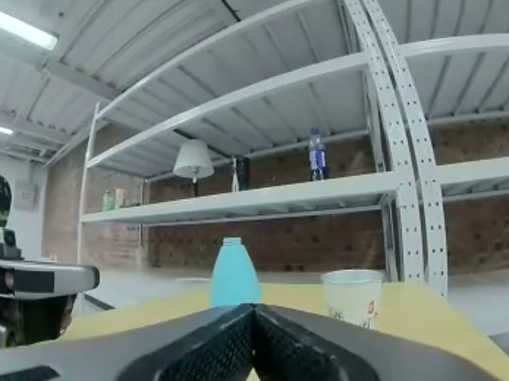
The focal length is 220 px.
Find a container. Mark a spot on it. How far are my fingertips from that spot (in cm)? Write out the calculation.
Where the fingertips would meet: pixel (243, 298), depth ≈ 10.7 cm
Container: pixel (233, 270), depth ≈ 29.4 cm
Forward = object depth - fingertip depth = 29.4 - 10.7 = 18.7 cm
Right of the fingertips ≈ -2.4 cm
Down from the fingertips ≈ 5.1 cm
Distance = sqrt(forward^2 + right^2 + down^2) = sqrt(18.7^2 + (-2.4)^2 + 5.1^2) = 19.5 cm
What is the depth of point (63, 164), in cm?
361.0
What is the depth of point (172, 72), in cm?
118.4
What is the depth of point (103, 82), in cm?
242.6
